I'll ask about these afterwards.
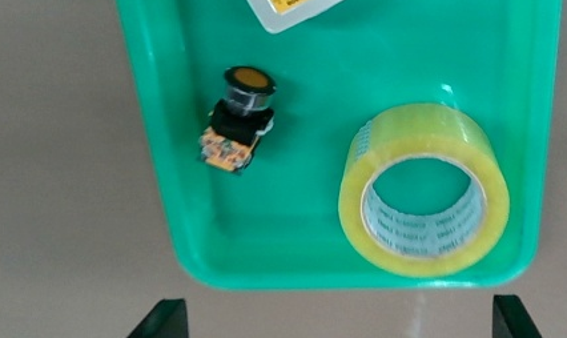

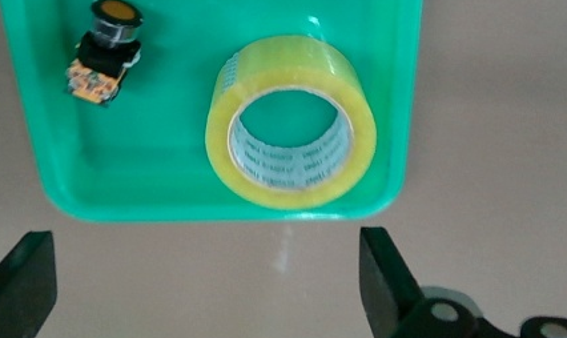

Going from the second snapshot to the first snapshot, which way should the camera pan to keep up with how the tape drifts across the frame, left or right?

Right.

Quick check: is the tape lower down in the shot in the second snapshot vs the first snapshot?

No.

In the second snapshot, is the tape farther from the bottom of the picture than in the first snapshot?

Yes.

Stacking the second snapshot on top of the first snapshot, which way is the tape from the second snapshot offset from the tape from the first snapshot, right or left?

Left.

